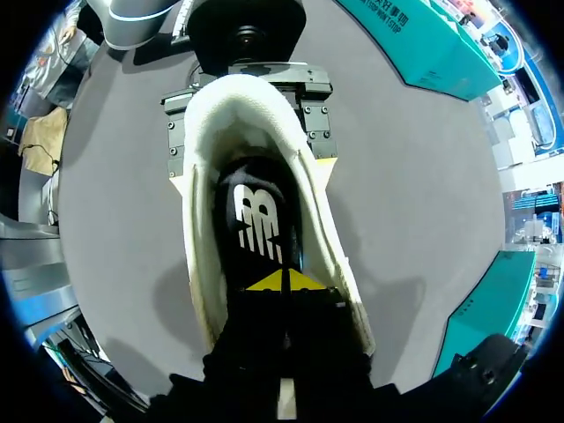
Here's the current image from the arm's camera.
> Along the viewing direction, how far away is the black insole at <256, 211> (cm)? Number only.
13.0
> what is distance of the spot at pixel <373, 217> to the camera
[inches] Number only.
7.1
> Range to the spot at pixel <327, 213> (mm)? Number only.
82
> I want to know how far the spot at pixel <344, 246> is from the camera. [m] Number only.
0.175
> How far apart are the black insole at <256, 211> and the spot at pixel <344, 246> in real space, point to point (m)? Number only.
0.097
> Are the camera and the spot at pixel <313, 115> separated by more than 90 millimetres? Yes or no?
yes
